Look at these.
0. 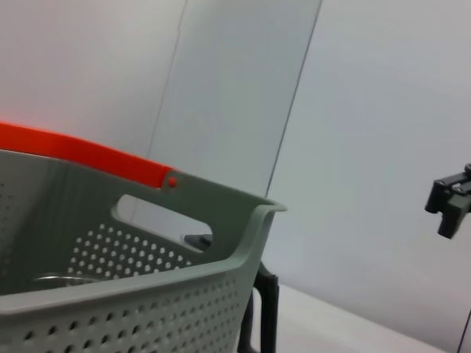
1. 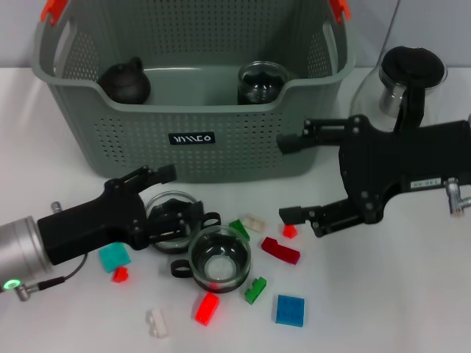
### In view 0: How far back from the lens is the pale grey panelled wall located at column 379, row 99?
~85.4 cm

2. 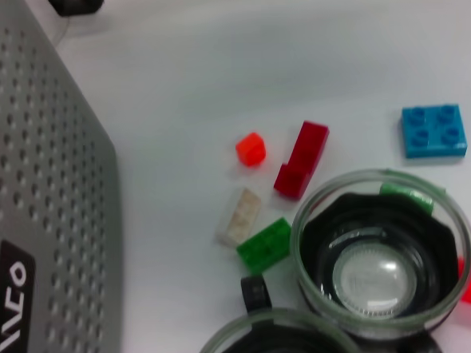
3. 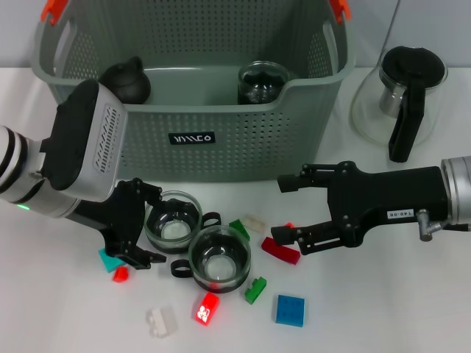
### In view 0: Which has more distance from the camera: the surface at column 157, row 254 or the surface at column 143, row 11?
the surface at column 143, row 11

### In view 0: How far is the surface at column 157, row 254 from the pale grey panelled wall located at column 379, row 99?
~56.4 cm

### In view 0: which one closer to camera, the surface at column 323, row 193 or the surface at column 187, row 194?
the surface at column 187, row 194

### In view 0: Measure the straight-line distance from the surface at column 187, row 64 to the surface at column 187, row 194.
~25.6 cm

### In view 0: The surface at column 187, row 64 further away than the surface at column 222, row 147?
no

